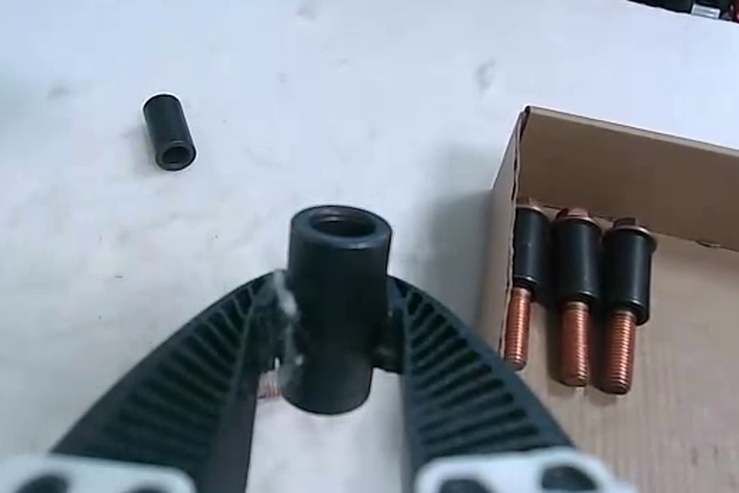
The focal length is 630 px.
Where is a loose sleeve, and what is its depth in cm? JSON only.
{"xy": [169, 133], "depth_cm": 27.2}
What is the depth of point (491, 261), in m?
0.243
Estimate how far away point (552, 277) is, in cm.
25.1
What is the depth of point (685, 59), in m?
0.383
